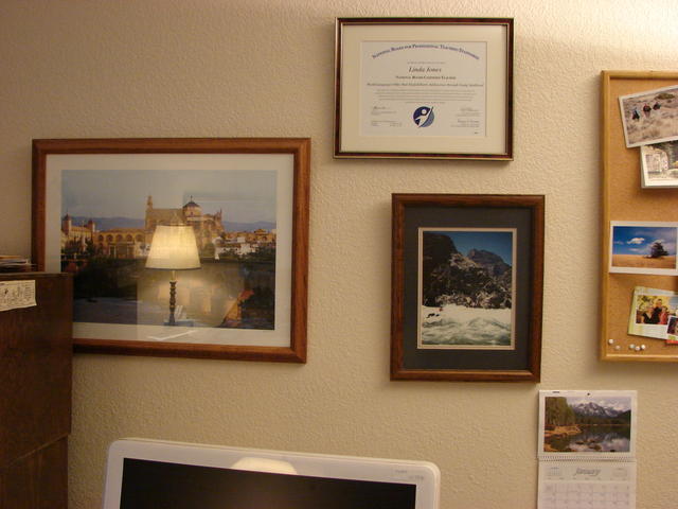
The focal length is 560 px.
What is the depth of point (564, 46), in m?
1.168
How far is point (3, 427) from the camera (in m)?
1.016
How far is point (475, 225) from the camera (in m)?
1.164
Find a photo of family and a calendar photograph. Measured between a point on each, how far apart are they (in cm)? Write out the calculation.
Photo of family: pixel (652, 312), depth: about 114.7 cm
Calendar photograph: pixel (587, 423), depth: about 116.9 cm
Offset in the image plane: about 26.3 cm
Depth offset = 116.9 - 114.7 = 2.2 cm
Total distance = sqrt(offset in the image plane^2 + depth offset^2) = sqrt(26.3^2 + 2.2^2) = 26.4 cm
